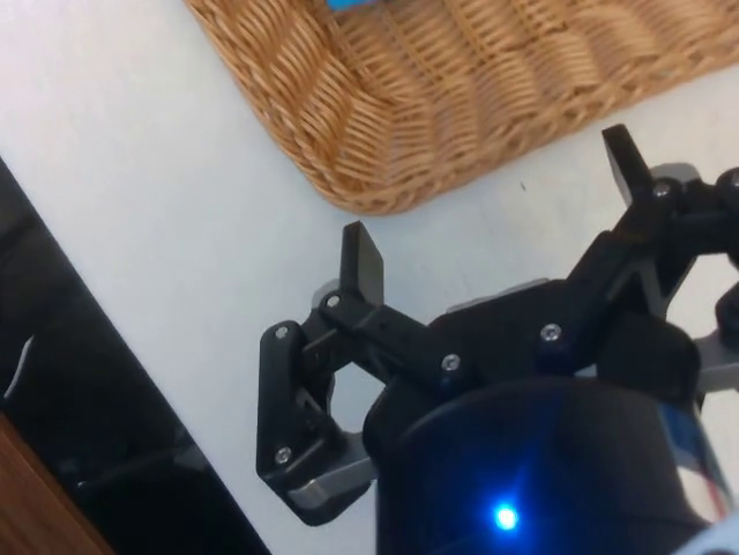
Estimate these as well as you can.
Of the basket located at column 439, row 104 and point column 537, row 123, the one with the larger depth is the basket located at column 439, row 104.
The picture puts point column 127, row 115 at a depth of 40 cm.
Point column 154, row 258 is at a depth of 45 cm.
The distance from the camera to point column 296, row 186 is 40 cm.
